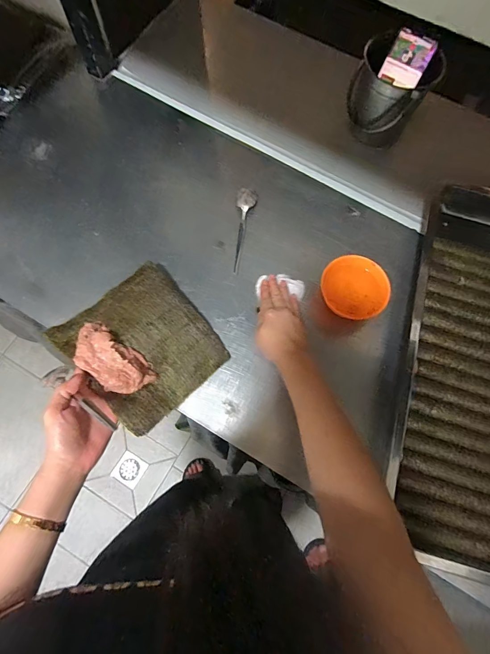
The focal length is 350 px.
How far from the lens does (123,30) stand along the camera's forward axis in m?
0.70

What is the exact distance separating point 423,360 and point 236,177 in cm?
44.3

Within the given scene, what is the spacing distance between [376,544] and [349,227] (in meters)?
0.52

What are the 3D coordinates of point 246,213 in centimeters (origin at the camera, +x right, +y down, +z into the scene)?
(0.2, -20.0, 60.9)

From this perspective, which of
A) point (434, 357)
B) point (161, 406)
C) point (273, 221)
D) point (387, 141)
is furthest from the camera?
point (387, 141)

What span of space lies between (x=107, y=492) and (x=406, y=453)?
1.11 meters

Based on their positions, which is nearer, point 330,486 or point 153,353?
point 330,486

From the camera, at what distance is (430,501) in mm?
468

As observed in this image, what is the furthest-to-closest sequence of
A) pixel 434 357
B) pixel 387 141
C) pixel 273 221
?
pixel 387 141
pixel 273 221
pixel 434 357

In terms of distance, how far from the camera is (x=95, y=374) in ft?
1.44

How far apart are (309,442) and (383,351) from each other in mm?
261

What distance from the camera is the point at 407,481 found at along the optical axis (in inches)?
18.57

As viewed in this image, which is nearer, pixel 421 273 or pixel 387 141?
pixel 421 273

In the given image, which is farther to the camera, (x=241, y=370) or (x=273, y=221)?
(x=273, y=221)

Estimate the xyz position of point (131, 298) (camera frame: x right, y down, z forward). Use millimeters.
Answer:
(-166, -42, 507)

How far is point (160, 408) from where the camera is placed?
0.48 meters

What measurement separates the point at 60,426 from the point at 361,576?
330mm

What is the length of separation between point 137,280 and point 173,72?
550 mm

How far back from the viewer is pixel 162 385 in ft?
1.62

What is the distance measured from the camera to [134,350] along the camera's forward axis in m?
0.48

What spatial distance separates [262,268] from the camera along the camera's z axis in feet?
1.99

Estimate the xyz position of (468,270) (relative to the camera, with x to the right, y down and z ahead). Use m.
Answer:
(0.372, -0.095, 0.575)

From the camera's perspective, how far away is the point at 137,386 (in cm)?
46.1
